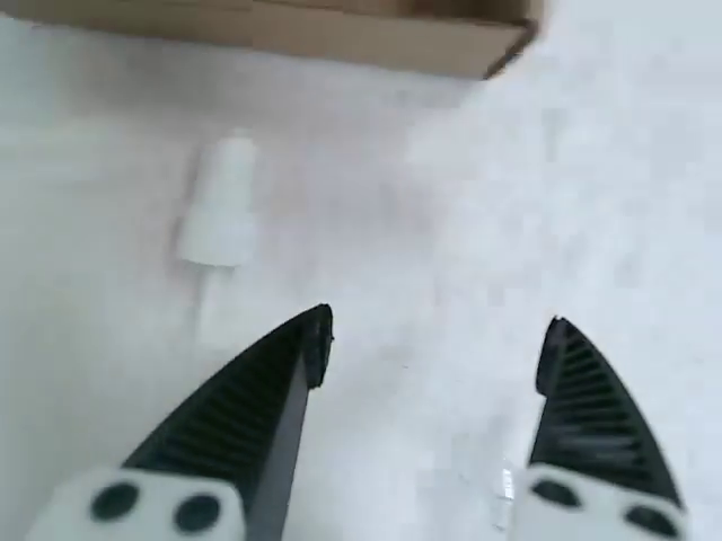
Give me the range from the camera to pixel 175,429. About 0.090 metres.
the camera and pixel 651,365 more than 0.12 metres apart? Yes.
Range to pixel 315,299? About 0.180 metres.
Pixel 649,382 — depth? About 0.183 metres.
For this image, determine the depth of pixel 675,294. About 0.180 metres.
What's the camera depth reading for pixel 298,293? About 0.180 metres.
